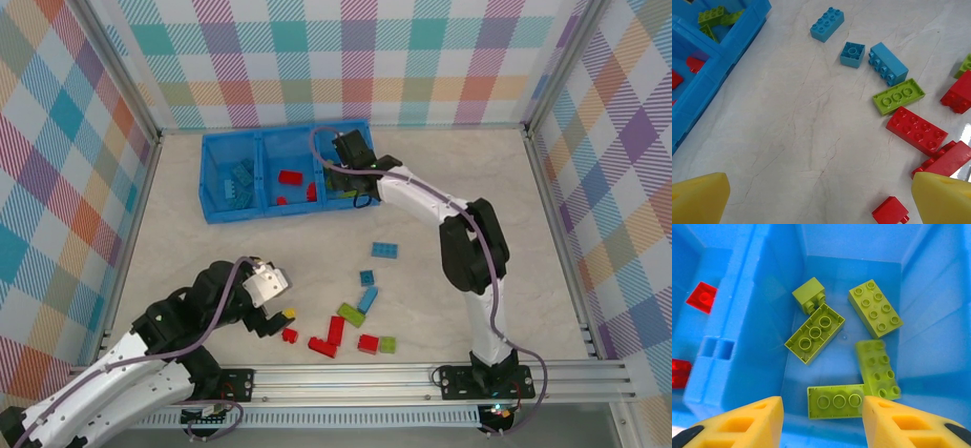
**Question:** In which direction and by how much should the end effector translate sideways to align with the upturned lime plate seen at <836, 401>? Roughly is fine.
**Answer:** right by 16 mm

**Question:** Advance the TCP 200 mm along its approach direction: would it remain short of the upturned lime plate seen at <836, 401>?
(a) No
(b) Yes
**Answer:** (a) No

